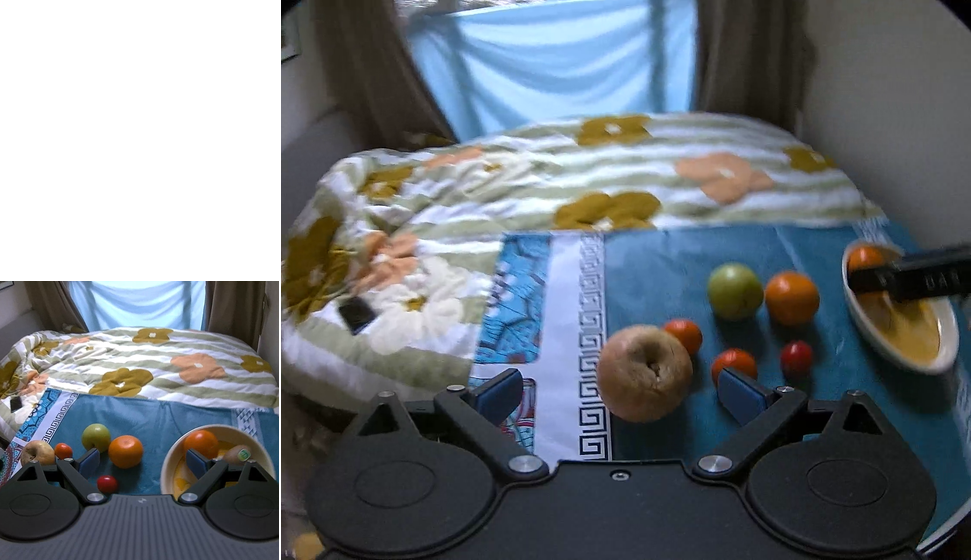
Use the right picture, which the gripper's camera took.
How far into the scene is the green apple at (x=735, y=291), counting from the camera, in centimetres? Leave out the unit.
27.7
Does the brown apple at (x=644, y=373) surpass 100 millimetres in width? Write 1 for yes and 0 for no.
0
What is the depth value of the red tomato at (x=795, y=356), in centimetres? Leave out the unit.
25.0
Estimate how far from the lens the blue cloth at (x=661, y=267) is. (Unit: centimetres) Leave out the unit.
35.5
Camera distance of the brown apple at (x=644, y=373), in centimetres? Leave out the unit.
21.0
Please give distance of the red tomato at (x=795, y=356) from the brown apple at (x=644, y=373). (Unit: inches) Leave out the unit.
5.6
